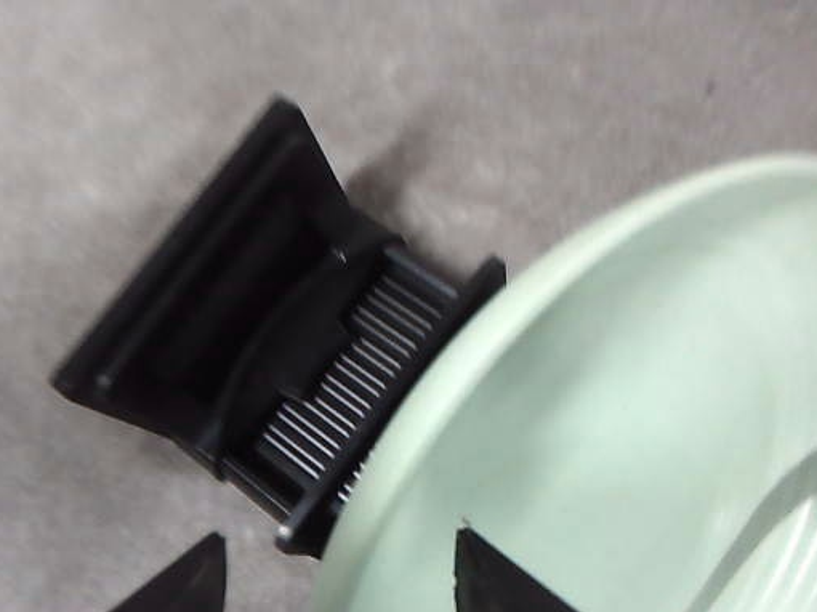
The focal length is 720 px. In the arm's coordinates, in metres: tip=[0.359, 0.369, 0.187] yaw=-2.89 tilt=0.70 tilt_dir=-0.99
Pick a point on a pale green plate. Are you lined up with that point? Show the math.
Pale green plate: pixel (628, 420)
Going straight down, the gripper lands at: (342, 555)
Gap right in the picture ≈ 0.055 m
Gap up in the picture ≈ 0.033 m
Picture right, in the arm's axes = (cos(yaw), sin(yaw)) = (cos(-2.89), sin(-2.89)) = (-0.969, -0.249)
Picture up, in the arm's axes = (-sin(yaw), cos(yaw)) = (0.249, -0.969)
Move = gap right · picture right + gap up · picture up = 0.055 · (-0.969, -0.249) + 0.033 · (0.249, -0.969) = (-0.045, -0.046) m
Goal = tip + move = (0.359, 0.369) + (-0.045, -0.046) = (0.314, 0.323) m
Length of the move = √((-0.045)² + (-0.046)²) = 0.064 m
Lined up (within 0.02 m)? 0.064 ≥ 0.02, so no
